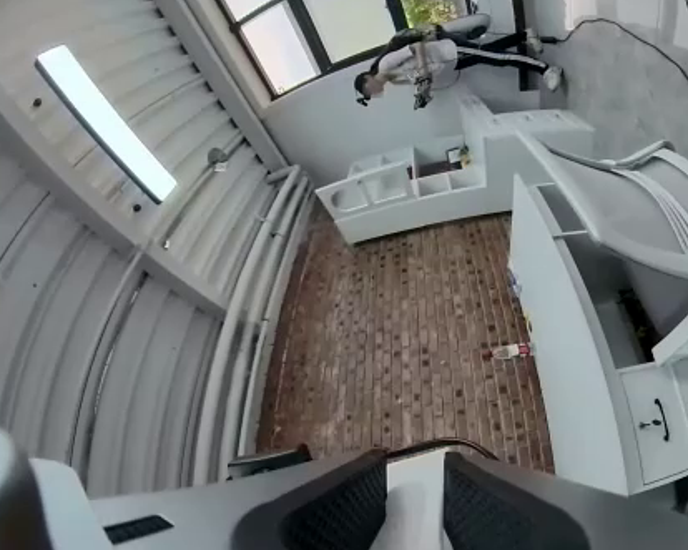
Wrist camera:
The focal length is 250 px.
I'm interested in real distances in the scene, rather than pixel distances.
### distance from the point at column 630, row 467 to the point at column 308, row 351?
177 centimetres

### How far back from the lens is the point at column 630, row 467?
20 centimetres

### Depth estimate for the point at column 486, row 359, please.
113 centimetres

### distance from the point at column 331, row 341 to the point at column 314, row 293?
50 centimetres

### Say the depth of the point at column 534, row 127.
121 centimetres

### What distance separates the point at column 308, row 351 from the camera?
175 centimetres

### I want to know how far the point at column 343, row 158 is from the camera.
272 centimetres

